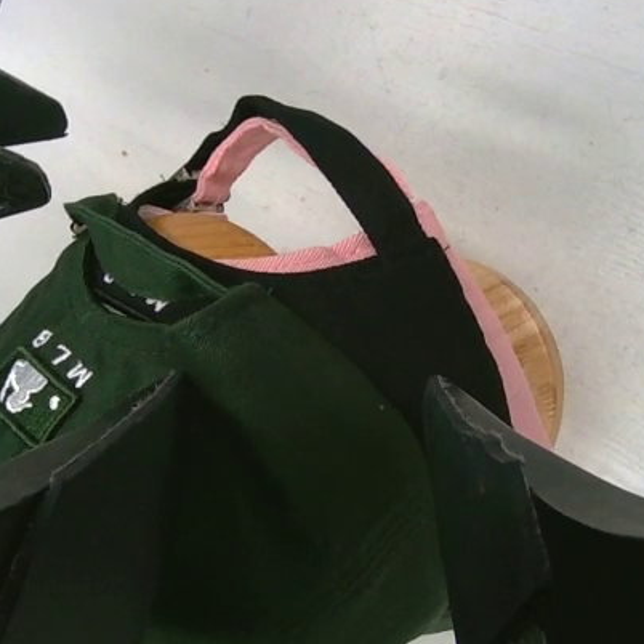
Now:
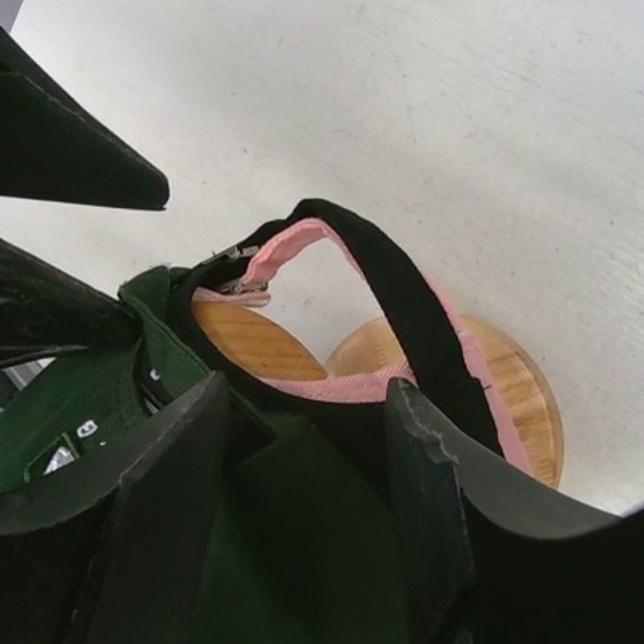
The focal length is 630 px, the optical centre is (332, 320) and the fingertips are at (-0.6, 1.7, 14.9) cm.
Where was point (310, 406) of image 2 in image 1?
[266, 278]
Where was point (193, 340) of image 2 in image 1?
[138, 229]
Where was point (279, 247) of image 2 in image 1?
[226, 157]
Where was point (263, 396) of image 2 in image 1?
[216, 271]
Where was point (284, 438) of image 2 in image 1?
[234, 295]
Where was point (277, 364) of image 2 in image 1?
[232, 253]
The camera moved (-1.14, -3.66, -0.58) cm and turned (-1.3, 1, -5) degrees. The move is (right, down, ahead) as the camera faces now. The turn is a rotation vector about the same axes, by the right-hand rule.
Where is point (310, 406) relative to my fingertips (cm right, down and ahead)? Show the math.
In image 1: (266, 278)
Lens distortion: small
Corrected for the turn = (266, 278) rotated by (1.3, -1, 5) degrees = (259, 257)
Disparity in y = 257 - 406 = -149 px
Pixels from centre = 257 - 320 = -63 px
Depth = (focal length * move down - pixels from centre * move ahead) / disparity = (630 * (-3.66) - (-63) * (-0.58)) / (-149) = (-2305.8 - 36.54) / (-149) = -2342.34 / (-149) = 15.7 cm
Right of the camera = (x - centre x) * depth / focal length = (310 - 332) * 15.7 / 630 = -0.5 cm
Down from the camera = (y - centre y) * depth / focal length = (406 - 320) * 15.7 / 630 = 2.1 cm
Offset = (right, down, depth) - fingertips = (-0.5, 2.1, 15.7) - (-0.6, 1.7, 14.9) = (0.1, 0.4, 0.8) cm
Between the fingers? yes
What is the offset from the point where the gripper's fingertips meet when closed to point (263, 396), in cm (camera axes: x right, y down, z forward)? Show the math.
In image 1: (216, 271)
Lens distortion: small
Corrected for the turn = (216, 271) rotated by (1.3, -1, 5) degrees = (210, 246)
Disparity in y = 246 - 396 = -150 px
Pixels from centre = 246 - 320 = -74 px
Depth = (focal length * move down - pixels from centre * move ahead) / disparity = (630 * (-3.66) - (-74) * (-0.58)) / (-150) = (-2305.8 - 42.92) / (-150) = -2348.72 / (-150) = 15.7 cm
Right of the camera = (x - centre x) * depth / focal length = (263 - 332) * 15.7 / 630 = -1.7 cm
Down from the camera = (y - centre y) * depth / focal length = (396 - 320) * 15.7 / 630 = 1.9 cm
Offset = (right, down, depth) - fingertips = (-1.7, 1.9, 15.7) - (-0.6, 1.7, 14.9) = (-1.1, 0.2, 0.8) cm
Between the fingers? yes
